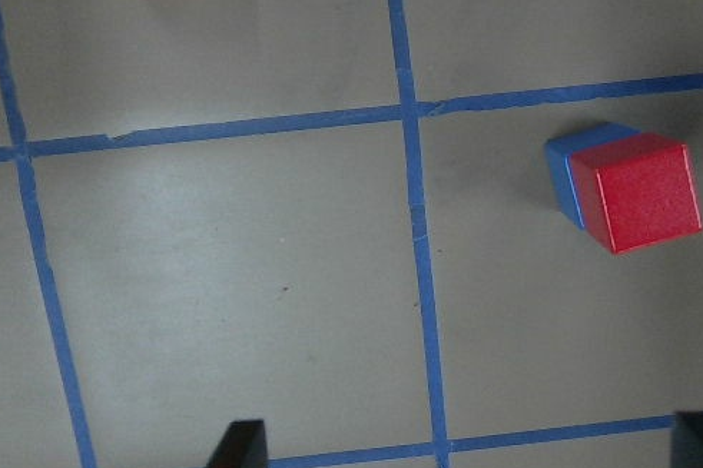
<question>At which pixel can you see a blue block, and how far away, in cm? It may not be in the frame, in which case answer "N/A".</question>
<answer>(567, 150), 39 cm</answer>
